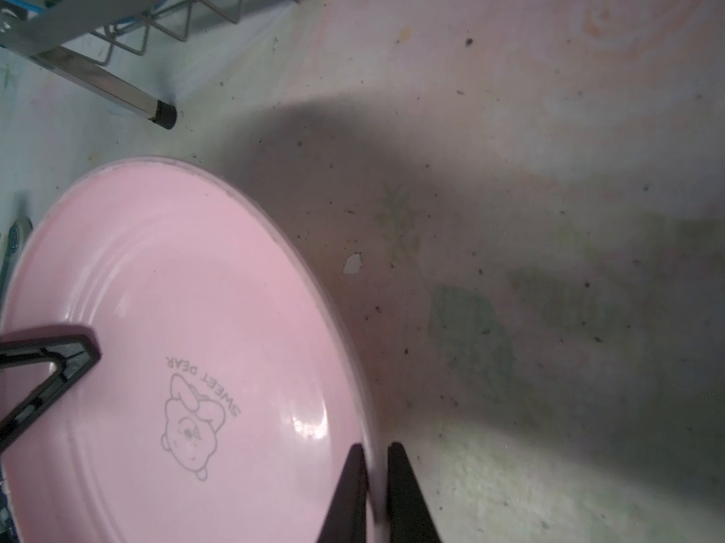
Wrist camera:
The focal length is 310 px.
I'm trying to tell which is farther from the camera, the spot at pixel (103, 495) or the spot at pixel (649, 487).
spot at pixel (103, 495)
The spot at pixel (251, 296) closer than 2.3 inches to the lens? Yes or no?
no
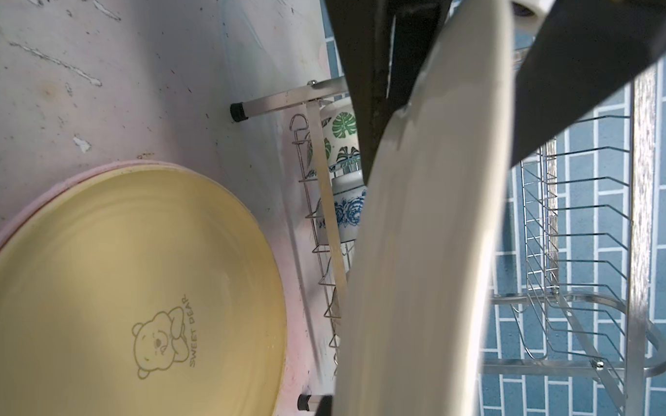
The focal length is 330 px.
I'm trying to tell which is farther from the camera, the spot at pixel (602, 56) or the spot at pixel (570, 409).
spot at pixel (570, 409)
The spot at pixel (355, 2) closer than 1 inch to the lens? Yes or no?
no
